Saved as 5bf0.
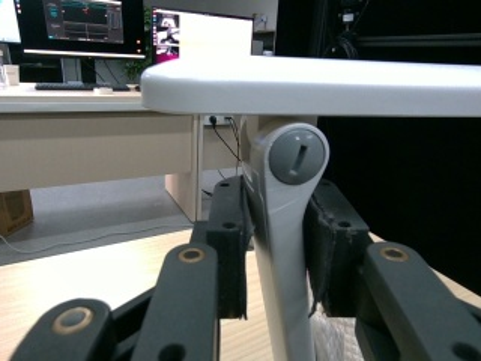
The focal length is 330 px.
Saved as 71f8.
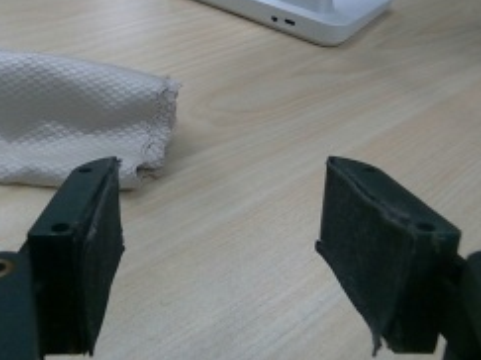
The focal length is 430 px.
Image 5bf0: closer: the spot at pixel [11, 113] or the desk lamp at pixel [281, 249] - the desk lamp at pixel [281, 249]
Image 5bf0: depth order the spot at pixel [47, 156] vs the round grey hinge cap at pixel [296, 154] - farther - the spot at pixel [47, 156]
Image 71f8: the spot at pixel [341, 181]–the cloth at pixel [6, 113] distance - 0.16m
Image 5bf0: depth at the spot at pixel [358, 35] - 1.34m
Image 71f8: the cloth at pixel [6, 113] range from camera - 0.18m
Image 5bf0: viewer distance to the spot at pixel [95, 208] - 2.07m
